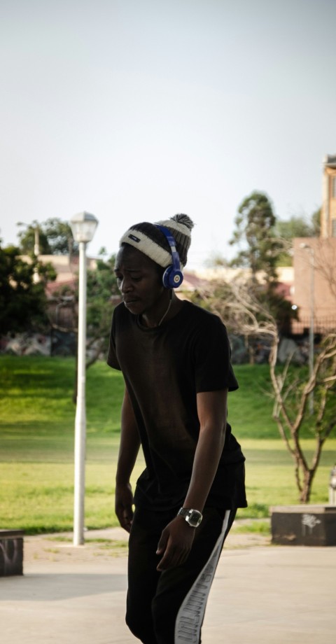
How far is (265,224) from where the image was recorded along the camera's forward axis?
235 ft

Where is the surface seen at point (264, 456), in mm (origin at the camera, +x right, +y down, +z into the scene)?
(3155, 4385, 36625)

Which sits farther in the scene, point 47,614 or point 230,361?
point 47,614

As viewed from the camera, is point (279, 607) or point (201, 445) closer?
point (201, 445)

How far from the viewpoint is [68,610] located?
7.59 metres

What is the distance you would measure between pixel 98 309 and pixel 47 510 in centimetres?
3191

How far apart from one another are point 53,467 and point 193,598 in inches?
1055

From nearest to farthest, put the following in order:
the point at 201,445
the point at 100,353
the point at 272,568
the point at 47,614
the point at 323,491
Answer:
the point at 201,445 < the point at 47,614 < the point at 272,568 < the point at 323,491 < the point at 100,353

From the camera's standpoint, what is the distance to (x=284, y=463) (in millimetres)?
33594

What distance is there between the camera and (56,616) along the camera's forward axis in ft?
24.1

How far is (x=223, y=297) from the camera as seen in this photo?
2131cm

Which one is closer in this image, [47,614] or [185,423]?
[185,423]

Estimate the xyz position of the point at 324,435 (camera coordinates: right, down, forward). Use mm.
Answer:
(2235, 1625, 16078)

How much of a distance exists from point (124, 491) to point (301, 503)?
12.4 metres

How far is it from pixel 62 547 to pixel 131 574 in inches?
360

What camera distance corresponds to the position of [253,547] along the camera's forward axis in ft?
40.1

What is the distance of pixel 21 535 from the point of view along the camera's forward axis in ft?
30.3

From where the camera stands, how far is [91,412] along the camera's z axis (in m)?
52.1

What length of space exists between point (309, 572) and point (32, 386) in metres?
47.2

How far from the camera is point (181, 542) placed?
142 inches

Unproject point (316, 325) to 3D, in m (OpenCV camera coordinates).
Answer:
(5.97, 0.13, 45.38)

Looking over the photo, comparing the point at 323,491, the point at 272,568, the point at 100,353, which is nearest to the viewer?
the point at 272,568

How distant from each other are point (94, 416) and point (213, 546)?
47861 millimetres
